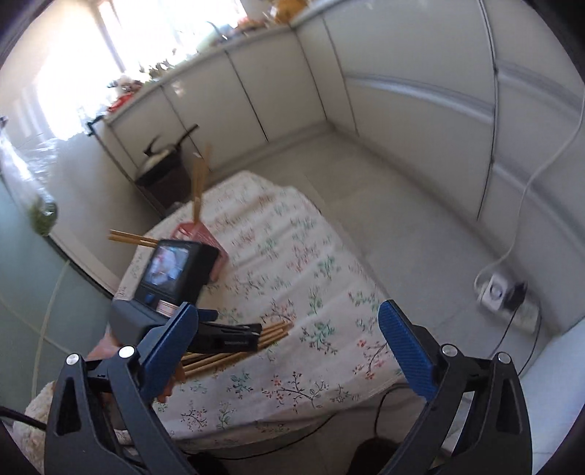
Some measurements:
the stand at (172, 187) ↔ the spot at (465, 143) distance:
48.3 in
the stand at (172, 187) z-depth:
40.6 in
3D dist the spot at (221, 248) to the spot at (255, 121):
41.1 in
